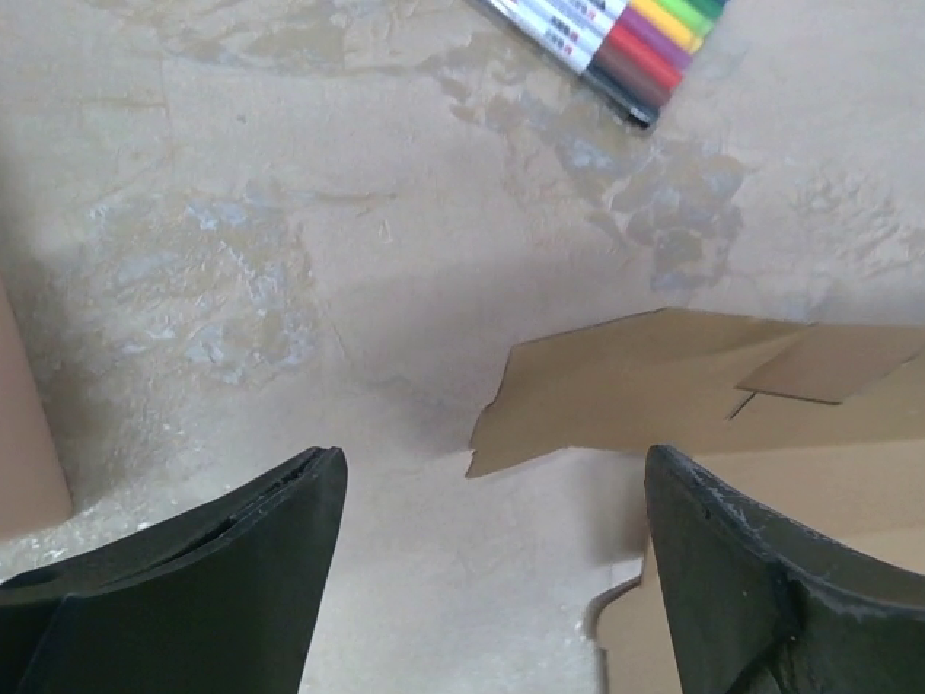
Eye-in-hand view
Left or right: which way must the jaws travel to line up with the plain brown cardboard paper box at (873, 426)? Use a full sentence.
Compared with the jaws, the plain brown cardboard paper box at (873, 426) is off to the right.
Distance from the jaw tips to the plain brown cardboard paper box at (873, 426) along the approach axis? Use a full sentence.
The gripper's remaining advance to be level with the plain brown cardboard paper box at (873, 426) is 4 inches.
